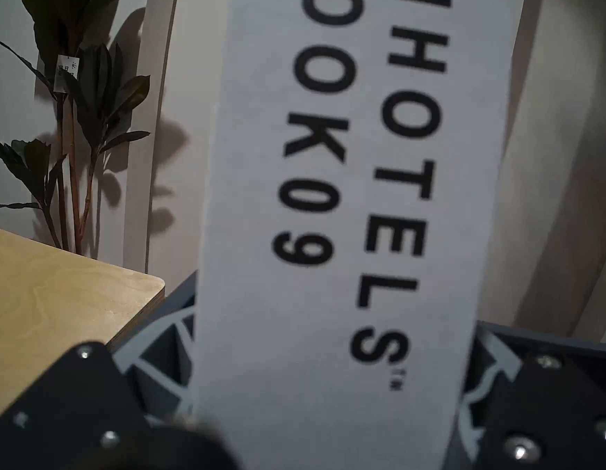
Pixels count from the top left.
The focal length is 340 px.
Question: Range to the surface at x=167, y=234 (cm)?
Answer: I'd estimate 157.7cm.

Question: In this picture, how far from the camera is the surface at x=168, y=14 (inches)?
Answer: 48.0in, roughly.

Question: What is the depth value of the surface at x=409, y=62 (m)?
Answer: Approximately 0.050m.

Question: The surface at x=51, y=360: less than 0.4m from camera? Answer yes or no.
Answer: yes

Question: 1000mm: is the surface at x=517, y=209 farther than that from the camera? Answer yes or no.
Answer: yes

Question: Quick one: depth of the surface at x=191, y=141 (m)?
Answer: About 1.420m.

